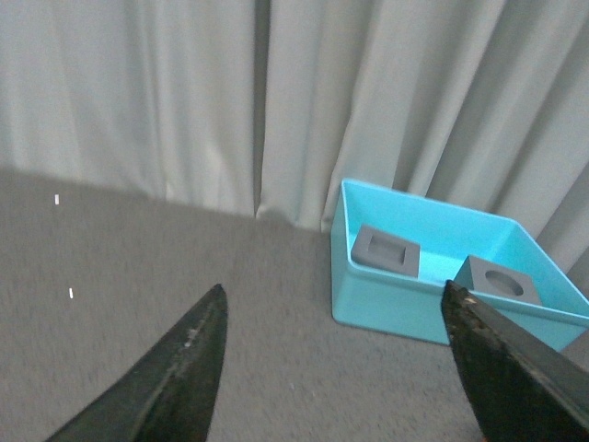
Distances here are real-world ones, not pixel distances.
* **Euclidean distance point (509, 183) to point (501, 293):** 27.9 cm
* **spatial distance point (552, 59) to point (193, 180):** 57.7 cm
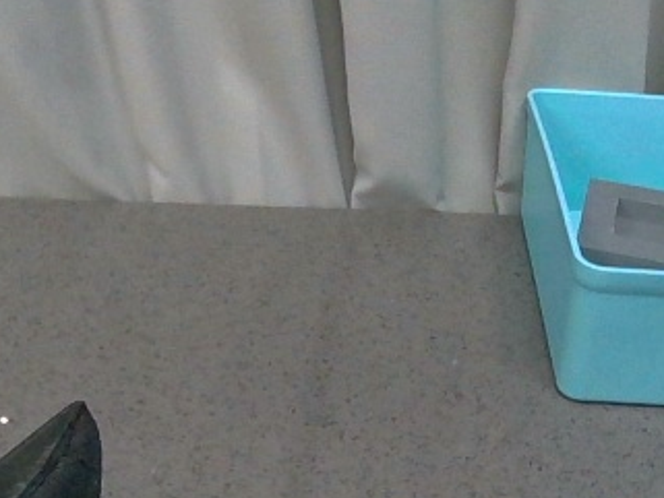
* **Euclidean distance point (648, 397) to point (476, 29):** 29.0 cm
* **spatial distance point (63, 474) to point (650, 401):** 44.9 cm
